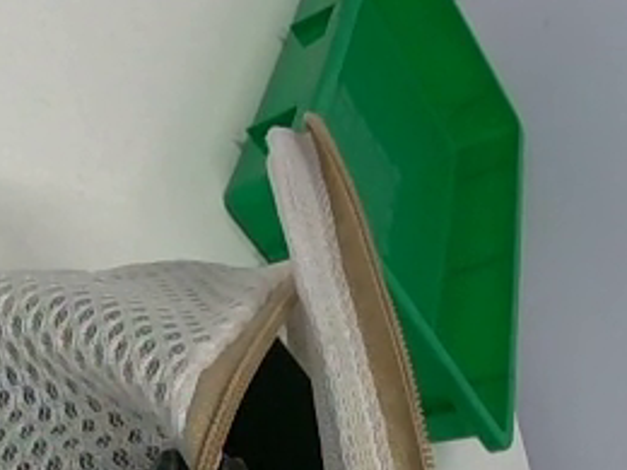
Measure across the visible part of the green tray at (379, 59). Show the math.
Physical span ~ 29.3 cm
Opposite edges: (295, 18), (512, 425)
Apparent span = sqrt((512 - 295)**2 + (425 - 18)**2) = 461 px
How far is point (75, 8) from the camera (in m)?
0.446
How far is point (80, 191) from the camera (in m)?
0.414
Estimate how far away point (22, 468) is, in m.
0.150
